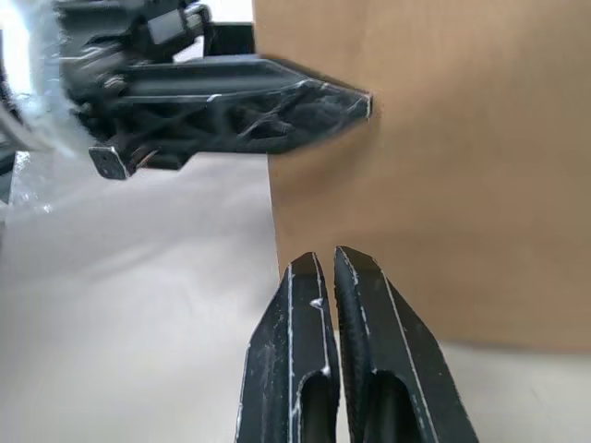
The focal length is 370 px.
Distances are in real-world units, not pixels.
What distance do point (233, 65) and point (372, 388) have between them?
93 millimetres

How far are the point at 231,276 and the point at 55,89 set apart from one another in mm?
109

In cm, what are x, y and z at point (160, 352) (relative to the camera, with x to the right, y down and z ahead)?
(-6.0, 6.0, 16.6)

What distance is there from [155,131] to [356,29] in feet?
0.23

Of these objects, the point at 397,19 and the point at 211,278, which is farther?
the point at 211,278

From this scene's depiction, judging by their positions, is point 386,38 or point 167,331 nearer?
point 386,38

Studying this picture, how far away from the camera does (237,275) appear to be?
18.5 centimetres

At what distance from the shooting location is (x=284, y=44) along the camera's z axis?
0.10 metres

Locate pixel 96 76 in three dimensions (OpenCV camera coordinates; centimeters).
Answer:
(-6.3, -4.7, 11.7)

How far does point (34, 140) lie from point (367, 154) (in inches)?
4.62

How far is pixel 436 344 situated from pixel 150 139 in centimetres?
10.8

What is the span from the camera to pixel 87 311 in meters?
0.19

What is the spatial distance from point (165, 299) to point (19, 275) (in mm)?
106

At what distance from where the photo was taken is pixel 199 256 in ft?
0.65

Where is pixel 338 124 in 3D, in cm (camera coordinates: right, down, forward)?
(1.3, -2.8, 10.3)

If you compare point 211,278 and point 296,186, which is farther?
point 211,278

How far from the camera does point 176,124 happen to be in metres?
0.12

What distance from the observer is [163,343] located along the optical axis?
16.8 centimetres

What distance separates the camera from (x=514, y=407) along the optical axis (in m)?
0.12

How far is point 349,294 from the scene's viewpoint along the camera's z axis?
76mm

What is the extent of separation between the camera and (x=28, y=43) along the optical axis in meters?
0.11
